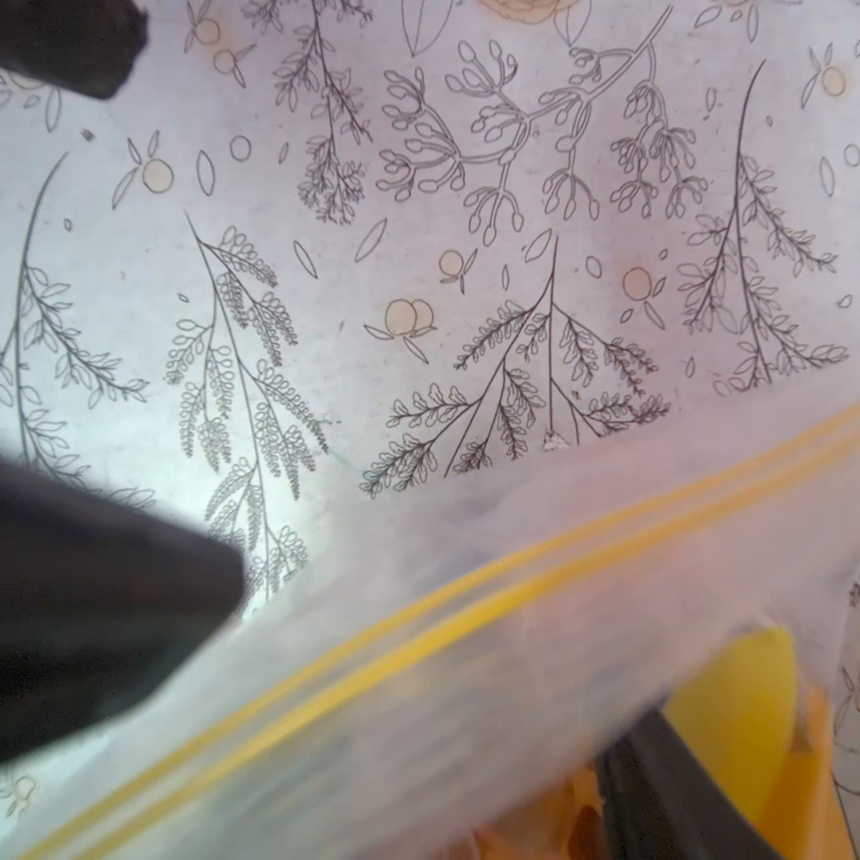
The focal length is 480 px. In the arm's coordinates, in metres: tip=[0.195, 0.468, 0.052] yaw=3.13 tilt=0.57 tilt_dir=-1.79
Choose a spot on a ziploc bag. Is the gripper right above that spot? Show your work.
Ziploc bag: pixel (354, 700)
Where the gripper would land: (452, 632)
Error right in the image ≈ -0.026 m
Error up in the image ≈ -0.014 m
Image right, in the arm's axes = (cos(yaw), sin(yaw)) = (cos(3.13), sin(3.13)) = (-1.000, 0.012)
Image up, in the arm's axes = (-sin(yaw), cos(yaw)) = (-0.012, -1.000)
Move = error right * image right + error up * image up = -0.026 * (-1.000, 0.012) + (-0.014) * (-0.012, -1.000) = (0.026, 0.014) m
New position = tip + move = (0.195, 0.468) + (0.026, 0.014) = (0.221, 0.482) m
Length of the move = sqrt(0.026^2 + 0.014^2) = 0.030 m
Lined up (within 0.02 m)? 0.030 >= 0.02, so no
